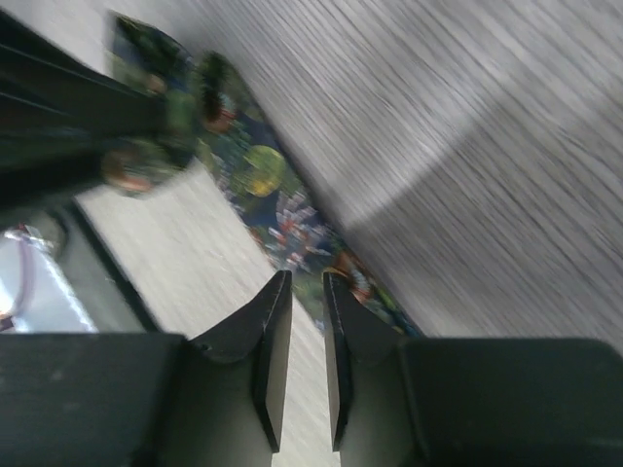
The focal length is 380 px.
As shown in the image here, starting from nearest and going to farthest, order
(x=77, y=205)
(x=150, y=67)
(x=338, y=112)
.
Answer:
(x=338, y=112) → (x=150, y=67) → (x=77, y=205)

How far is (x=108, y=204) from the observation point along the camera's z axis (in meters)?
0.28

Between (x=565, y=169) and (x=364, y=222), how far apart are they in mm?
66

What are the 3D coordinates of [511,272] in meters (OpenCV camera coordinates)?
(0.061, 0.012, 0.116)

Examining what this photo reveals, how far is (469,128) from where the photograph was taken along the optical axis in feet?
0.36

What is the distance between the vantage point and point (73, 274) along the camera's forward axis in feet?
1.26

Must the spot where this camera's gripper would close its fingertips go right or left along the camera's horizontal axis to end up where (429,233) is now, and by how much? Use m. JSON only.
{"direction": "right", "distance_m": 0.042}

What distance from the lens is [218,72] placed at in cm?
15.4

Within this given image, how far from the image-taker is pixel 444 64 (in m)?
0.11

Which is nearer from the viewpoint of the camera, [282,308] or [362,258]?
[282,308]

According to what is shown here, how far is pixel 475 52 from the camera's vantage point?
102 mm

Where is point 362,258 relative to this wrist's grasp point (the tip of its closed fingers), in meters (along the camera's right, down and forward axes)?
(0.022, -0.008, 0.001)

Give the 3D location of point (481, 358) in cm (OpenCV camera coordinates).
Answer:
(1.5, 1.1, 3.4)

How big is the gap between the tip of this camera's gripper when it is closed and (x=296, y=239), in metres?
0.02

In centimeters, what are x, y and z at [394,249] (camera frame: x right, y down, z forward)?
(3.0, 0.6, 14.0)

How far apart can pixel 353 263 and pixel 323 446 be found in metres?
0.13

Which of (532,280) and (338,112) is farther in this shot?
(338,112)

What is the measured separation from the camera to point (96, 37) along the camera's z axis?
0.22m

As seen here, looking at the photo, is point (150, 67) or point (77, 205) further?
point (77, 205)

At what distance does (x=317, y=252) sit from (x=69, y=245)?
0.31m

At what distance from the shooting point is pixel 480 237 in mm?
119

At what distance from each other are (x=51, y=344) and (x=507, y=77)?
112 mm

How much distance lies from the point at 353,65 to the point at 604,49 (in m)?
0.07

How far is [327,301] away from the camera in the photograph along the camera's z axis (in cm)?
12.3

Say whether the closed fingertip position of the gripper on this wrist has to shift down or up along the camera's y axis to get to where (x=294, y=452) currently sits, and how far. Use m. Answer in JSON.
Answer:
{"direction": "down", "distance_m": 0.120}

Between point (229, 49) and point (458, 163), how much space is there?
0.10 m

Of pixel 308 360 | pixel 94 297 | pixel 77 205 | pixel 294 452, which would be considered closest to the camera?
pixel 308 360
